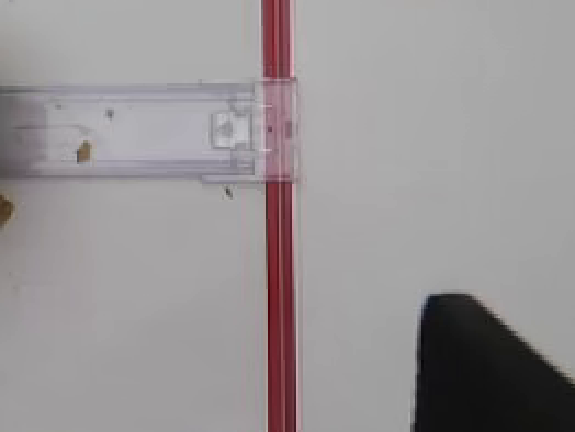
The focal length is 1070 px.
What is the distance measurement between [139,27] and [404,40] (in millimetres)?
100

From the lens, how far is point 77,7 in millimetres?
396

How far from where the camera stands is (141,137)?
1.308 feet

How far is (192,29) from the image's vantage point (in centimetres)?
39.9

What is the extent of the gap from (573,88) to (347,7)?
0.088 metres

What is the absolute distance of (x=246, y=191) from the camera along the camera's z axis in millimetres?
402

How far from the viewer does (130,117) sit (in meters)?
0.398

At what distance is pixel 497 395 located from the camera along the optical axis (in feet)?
0.322

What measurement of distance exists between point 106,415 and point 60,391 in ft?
0.062

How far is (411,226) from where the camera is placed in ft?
1.334

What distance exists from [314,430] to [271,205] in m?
0.082

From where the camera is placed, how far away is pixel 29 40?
395 millimetres

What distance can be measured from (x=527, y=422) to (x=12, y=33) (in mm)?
336

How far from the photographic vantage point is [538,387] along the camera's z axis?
0.327ft

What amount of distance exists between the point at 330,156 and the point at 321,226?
0.026 meters

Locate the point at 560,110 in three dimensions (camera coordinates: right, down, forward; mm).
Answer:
(101, -40, 410)

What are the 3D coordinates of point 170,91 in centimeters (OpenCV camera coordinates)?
(-4.4, -4.7, 39.9)

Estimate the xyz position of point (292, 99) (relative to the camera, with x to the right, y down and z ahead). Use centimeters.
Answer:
(0.2, -4.3, 40.2)
